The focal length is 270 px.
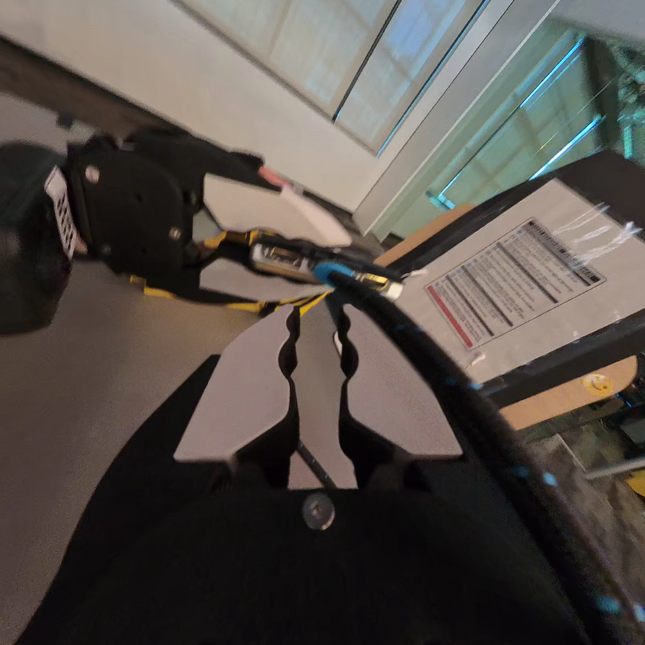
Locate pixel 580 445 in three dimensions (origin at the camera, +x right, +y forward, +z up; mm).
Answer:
(3161, 3314, -1512)

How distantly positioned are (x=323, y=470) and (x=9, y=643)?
0.283m

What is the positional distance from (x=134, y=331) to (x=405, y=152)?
12.096 ft

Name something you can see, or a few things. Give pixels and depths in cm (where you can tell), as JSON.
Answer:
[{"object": "yellow bin", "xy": [244, 307]}, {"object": "framed printed sheet", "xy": [516, 279], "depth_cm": 38.3}, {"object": "switch", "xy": [289, 258], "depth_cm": 15.0}, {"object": "plugged cable", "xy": [436, 370]}]

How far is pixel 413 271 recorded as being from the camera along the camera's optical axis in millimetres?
471

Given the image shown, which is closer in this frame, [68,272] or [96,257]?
[68,272]

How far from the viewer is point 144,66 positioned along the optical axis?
1993 millimetres

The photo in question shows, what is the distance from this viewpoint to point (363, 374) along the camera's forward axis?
0.283 feet

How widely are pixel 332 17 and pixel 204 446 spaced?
327.7cm

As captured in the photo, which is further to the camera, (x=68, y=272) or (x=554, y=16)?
(x=554, y=16)

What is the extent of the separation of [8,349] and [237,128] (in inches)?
115.26

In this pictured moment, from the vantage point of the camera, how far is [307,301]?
494 millimetres

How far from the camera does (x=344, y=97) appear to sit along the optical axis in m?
2.667

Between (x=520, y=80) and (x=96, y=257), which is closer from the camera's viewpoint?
(x=96, y=257)

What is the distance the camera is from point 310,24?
2.175 meters

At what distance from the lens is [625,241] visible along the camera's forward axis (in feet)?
1.076

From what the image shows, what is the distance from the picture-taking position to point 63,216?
124 mm

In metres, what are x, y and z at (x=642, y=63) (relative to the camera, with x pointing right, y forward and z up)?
(2.975, 2.516, 2.407)
